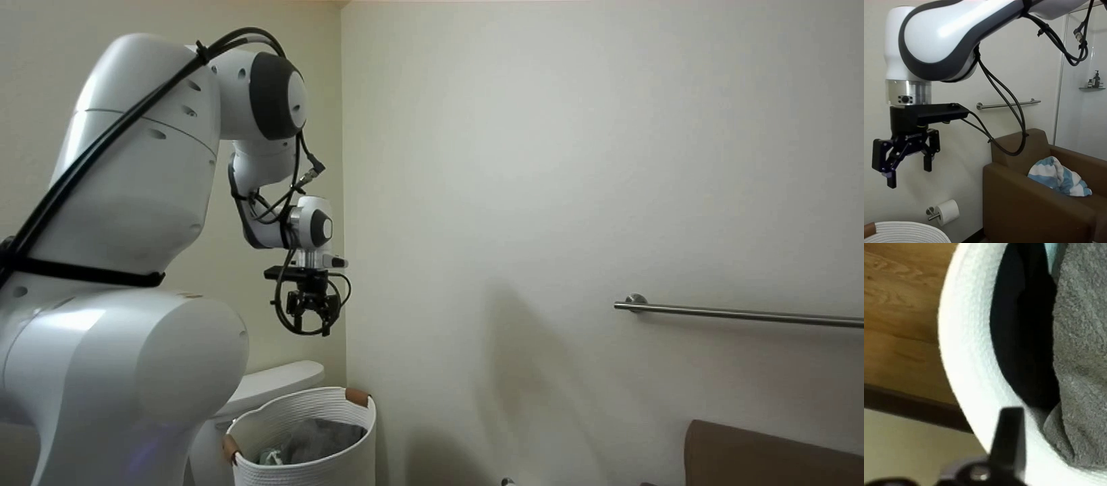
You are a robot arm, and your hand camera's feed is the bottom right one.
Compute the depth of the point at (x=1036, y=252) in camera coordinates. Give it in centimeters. 54.3
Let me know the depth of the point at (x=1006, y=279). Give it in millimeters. 548
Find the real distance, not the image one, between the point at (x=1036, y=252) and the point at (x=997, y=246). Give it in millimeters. 66
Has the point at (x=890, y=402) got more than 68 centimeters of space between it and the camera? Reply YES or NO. YES.
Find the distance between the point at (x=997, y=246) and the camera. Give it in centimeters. 49.4
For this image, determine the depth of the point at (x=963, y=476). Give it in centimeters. 11.6
